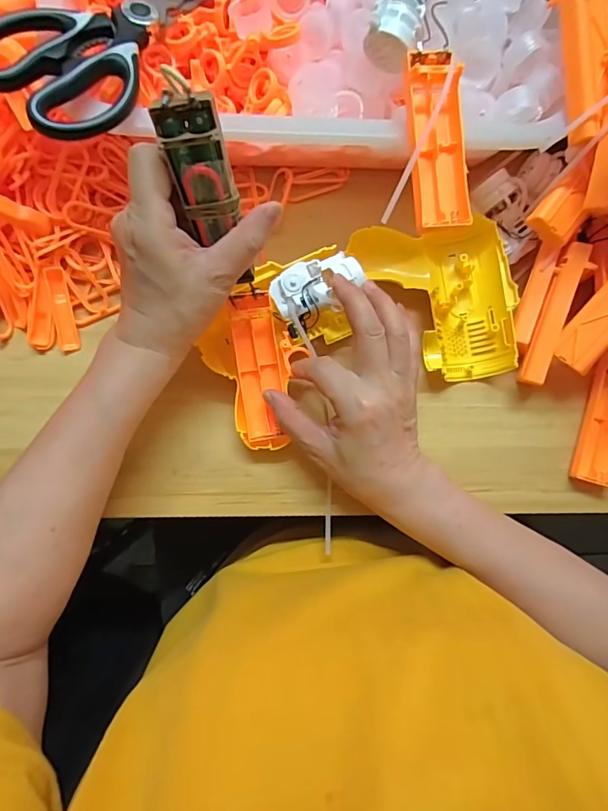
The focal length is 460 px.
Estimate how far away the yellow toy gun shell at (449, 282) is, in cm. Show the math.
Edge pixels: (347, 252), (505, 254)
True size: about 12.7 cm
Size in the image = sqrt((505 - 347)^2 + (254 - 252)^2) = 158 px
Depth = focal length * true size / size in the image = 460 * 12.7 / 158 = 37.0 cm
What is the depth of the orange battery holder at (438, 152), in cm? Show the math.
Edge pixels: (431, 51), (442, 228)
True size: about 11.3 cm
Size in the image = sqrt((442 - 431)^2 + (228 - 51)^2) = 177 px
Depth = focal length * true size / size in the image = 460 * 11.3 / 177 = 29.4 cm
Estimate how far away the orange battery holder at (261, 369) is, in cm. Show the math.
Edge pixels: (250, 294), (269, 443)
True size: about 11.4 cm
Size in the image = sqrt((269 - 250)^2 + (443 - 294)^2) = 150 px
Depth = focal length * true size / size in the image = 460 * 11.4 / 150 = 35.0 cm
